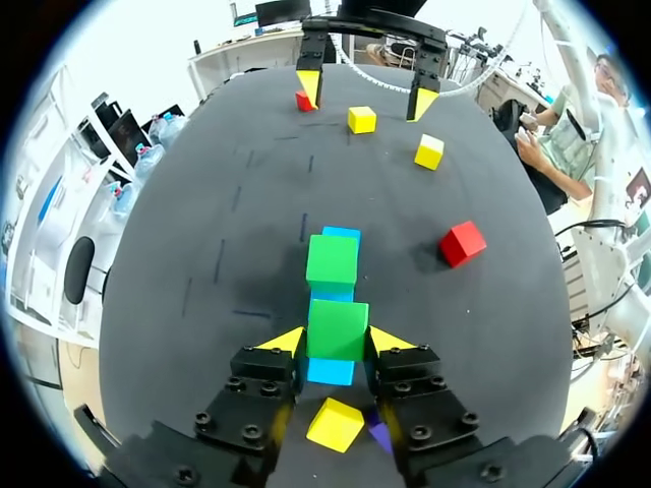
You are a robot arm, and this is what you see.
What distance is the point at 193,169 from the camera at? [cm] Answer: 25.4 centimeters.
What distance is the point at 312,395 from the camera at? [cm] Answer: 14.2 centimeters.
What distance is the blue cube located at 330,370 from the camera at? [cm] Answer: 12.7 centimeters.
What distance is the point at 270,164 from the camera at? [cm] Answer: 24.7 centimeters.
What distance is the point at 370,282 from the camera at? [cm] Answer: 18.3 centimeters.
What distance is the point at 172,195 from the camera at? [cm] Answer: 23.4 centimeters.
